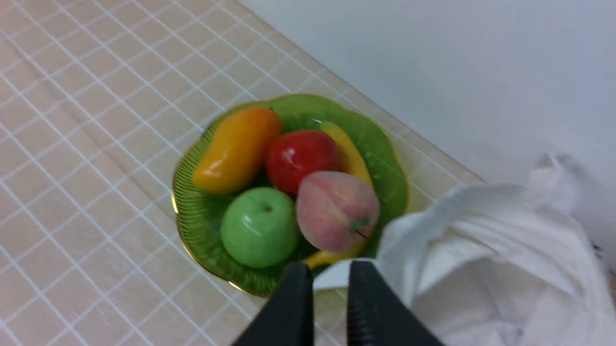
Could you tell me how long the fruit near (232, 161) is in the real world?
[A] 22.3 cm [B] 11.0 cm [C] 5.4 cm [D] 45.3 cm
B
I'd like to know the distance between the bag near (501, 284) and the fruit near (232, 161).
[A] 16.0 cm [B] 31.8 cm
B
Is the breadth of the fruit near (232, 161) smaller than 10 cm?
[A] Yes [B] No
A
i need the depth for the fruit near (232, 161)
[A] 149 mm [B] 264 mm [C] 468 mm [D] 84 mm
C
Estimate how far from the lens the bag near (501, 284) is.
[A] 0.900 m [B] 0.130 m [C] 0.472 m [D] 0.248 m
C
